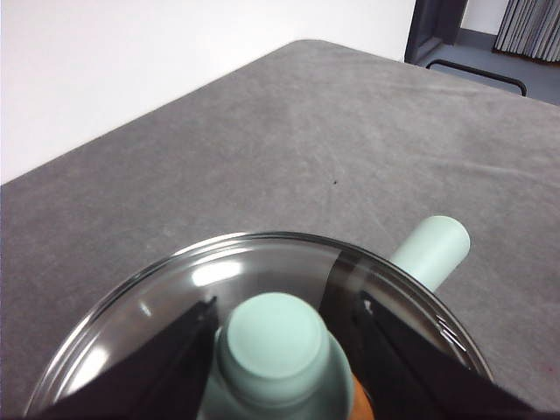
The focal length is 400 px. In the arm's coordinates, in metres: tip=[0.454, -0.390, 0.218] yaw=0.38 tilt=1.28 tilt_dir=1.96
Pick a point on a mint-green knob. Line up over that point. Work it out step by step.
Mint-green knob: at (273, 336)
Spot straight below the gripper: (289, 305)
Offset right in the image: about -0.005 m
Offset up in the image: about -0.014 m
Image right, in the arm's axes = (cos(yaw), sin(yaw)) = (cos(0.38), sin(0.38)) = (0.929, 0.371)
Image up, in the arm's axes = (-sin(yaw), cos(yaw)) = (-0.371, 0.929)
Move = offset right * image right + offset up * image up = -0.005 * (0.929, 0.371) + (-0.014) * (-0.371, 0.929) = (0.001, -0.015) m
New position = tip + move = (0.454, -0.390) + (0.001, -0.015) = (0.455, -0.405) m
Length of the move = sqrt(0.001^2 + (-0.015)^2) = 0.015 m
Lined up already (within 0.02 m)? 0.015 < 0.02, so yes
